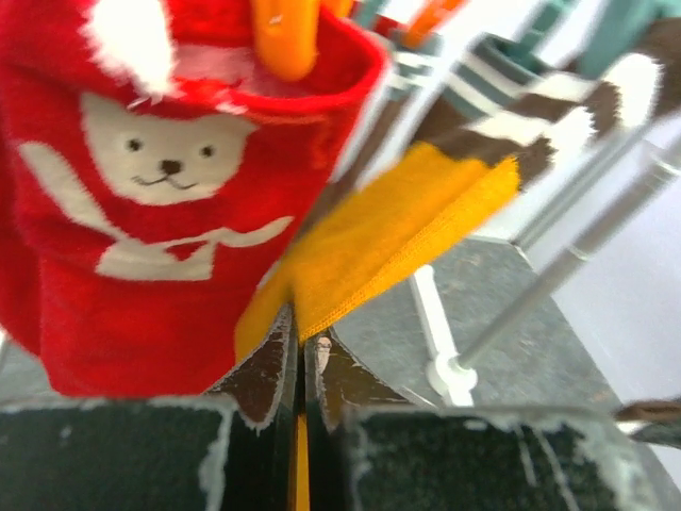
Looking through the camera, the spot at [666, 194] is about 75.8 centimetres away.
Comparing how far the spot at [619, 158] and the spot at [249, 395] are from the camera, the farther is the spot at [619, 158].
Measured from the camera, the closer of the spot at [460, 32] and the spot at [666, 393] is the spot at [460, 32].
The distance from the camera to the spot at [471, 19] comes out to 59.7 centimetres.
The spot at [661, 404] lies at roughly 29.3 centimetres from the camera.
